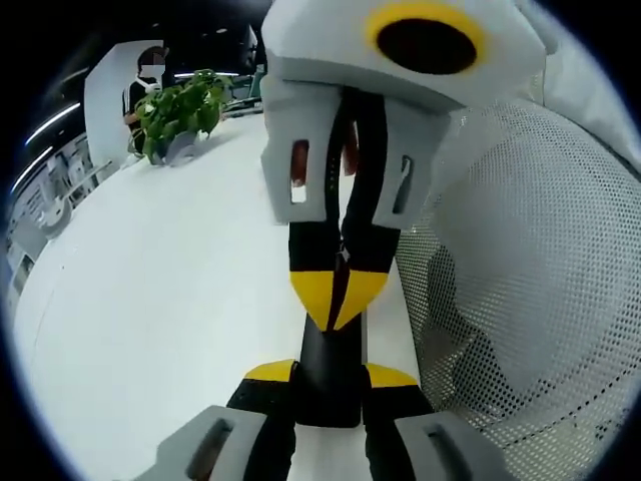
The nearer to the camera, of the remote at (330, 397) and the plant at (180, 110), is the remote.
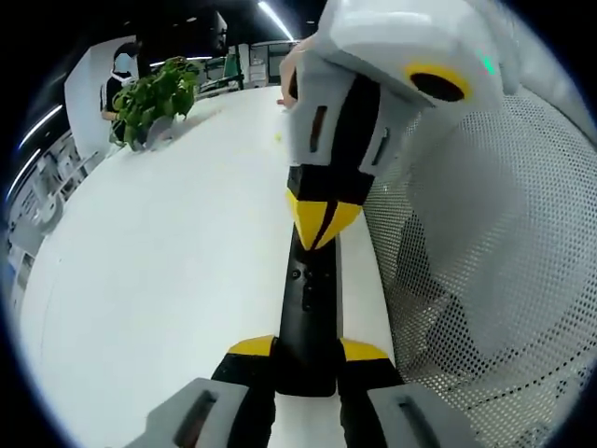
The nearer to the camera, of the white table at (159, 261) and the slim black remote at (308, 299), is the slim black remote.
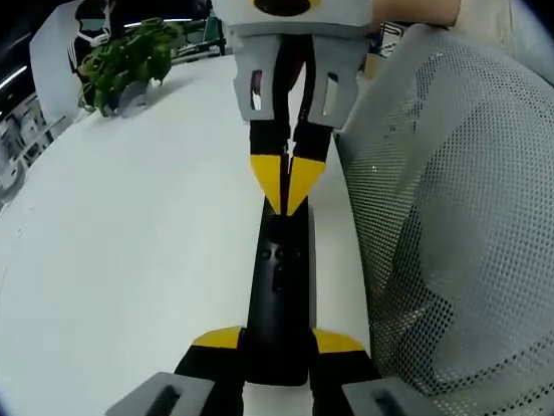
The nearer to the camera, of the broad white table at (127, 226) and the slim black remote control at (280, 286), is the slim black remote control.
